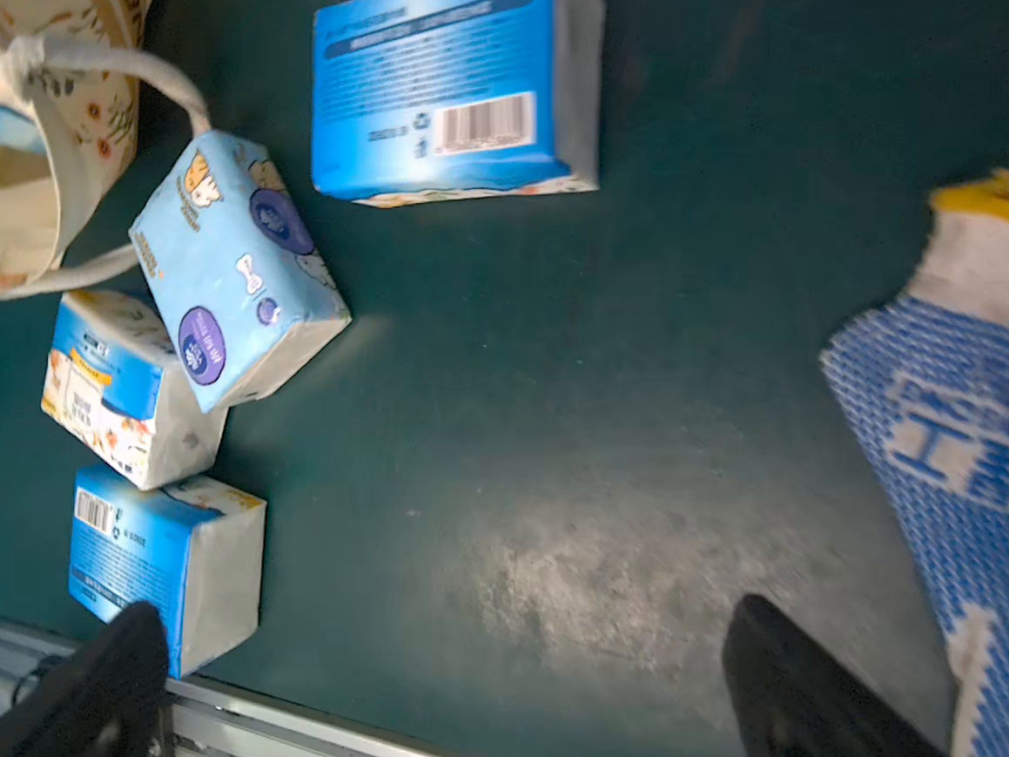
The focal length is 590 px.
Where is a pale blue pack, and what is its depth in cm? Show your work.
Position in the image: (237, 275)
Opposite edges: (157, 304), (307, 228)
Size in the image = √((307 - 157)² + (304 - 228)²) = 168 px
True size ≈ 10.8 cm
Depth = focal length × true size / size in the image = 590 × 10.8 / 168 = 37.9 cm
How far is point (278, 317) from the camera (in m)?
0.337
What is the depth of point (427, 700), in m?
0.349
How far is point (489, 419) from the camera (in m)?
0.327
